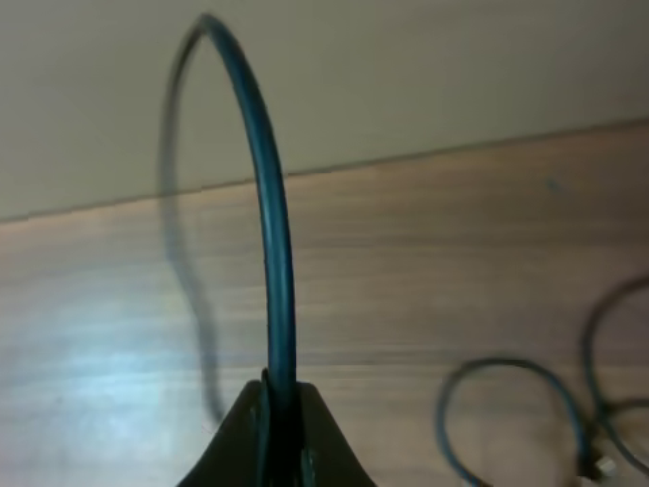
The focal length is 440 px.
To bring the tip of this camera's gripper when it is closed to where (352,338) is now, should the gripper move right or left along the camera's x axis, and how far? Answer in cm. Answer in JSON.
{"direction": "right", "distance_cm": 3.7}

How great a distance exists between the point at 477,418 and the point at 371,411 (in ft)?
0.320

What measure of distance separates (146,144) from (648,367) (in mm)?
542

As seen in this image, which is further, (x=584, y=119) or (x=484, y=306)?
(x=584, y=119)

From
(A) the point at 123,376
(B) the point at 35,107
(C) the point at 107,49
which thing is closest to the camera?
(C) the point at 107,49

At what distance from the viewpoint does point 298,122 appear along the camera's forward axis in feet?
1.543

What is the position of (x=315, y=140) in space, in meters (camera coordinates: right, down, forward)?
(-0.011, -0.118, 0.499)

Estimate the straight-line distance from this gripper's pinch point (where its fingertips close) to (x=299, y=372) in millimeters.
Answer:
381

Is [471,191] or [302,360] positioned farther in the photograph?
[471,191]

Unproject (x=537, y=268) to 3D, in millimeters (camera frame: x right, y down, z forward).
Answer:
(213, 25, 463)

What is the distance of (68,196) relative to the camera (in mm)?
571

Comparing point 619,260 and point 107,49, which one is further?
point 619,260

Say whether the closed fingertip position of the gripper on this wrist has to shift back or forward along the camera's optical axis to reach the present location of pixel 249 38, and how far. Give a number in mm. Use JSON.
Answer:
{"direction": "forward", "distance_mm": 272}

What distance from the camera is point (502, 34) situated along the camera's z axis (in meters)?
0.387

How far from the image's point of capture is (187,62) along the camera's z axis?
385 mm

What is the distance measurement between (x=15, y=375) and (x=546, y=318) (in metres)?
0.613

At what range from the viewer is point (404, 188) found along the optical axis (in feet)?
1.710

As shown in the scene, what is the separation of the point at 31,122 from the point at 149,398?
1.070 feet

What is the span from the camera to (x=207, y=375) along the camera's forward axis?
47.6cm

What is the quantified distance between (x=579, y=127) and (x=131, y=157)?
512 millimetres

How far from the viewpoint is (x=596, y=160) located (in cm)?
49.5

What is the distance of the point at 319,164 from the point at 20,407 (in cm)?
47.1

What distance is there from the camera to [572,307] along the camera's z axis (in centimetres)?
44.3

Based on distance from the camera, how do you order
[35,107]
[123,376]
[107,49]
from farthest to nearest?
[123,376]
[35,107]
[107,49]

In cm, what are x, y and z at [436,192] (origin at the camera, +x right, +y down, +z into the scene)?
(12.5, -5.8, 51.2)

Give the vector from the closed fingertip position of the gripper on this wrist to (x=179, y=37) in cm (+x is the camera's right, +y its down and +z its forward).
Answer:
(-11.4, -20.9, 26.5)

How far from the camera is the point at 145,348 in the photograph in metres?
0.500
